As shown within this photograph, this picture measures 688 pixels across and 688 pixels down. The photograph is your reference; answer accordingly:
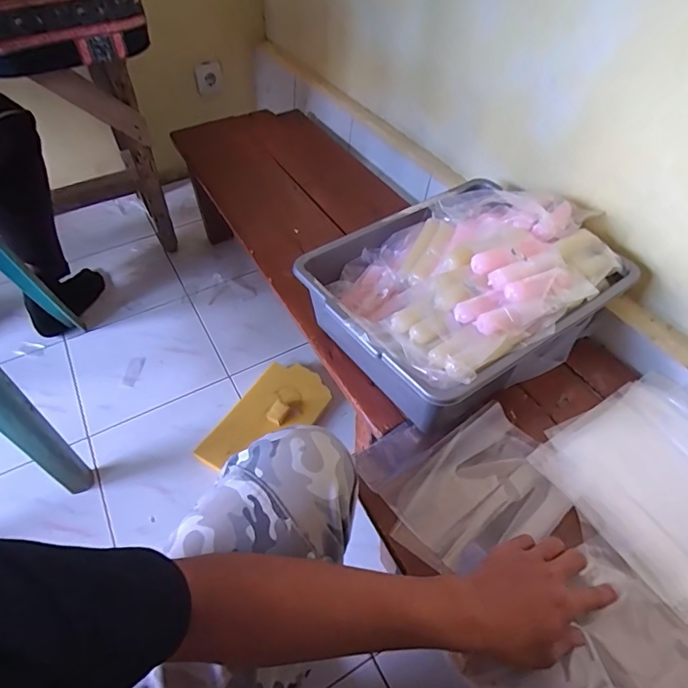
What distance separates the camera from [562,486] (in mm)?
565

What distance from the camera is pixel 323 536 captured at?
462mm

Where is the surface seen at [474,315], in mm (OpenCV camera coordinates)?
(152, -34, 553)

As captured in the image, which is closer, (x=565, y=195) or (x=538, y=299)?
(x=538, y=299)

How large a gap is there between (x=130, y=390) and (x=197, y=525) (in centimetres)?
66.7

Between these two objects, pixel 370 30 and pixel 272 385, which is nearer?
pixel 272 385

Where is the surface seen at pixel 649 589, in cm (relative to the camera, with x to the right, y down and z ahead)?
(31.7, 25.5, 49.4)

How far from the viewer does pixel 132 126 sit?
102.3 cm

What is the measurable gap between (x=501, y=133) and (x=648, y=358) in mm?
499

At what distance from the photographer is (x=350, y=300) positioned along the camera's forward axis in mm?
676

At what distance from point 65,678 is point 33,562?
3.12 inches

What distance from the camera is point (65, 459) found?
32.36 inches

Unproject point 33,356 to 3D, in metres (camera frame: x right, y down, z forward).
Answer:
(-0.724, 0.030, 1.106)

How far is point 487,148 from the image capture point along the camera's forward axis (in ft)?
3.091

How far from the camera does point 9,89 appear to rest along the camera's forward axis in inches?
37.50

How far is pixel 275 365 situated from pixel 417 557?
599 millimetres

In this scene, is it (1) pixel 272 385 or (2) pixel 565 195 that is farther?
(1) pixel 272 385

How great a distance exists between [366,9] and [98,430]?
1236mm

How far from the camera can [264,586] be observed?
0.381 meters

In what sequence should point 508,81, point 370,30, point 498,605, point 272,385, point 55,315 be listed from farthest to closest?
point 370,30, point 55,315, point 272,385, point 508,81, point 498,605

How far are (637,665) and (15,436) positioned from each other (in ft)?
2.937

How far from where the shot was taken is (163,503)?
90.1 centimetres

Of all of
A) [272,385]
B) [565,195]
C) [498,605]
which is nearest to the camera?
[498,605]
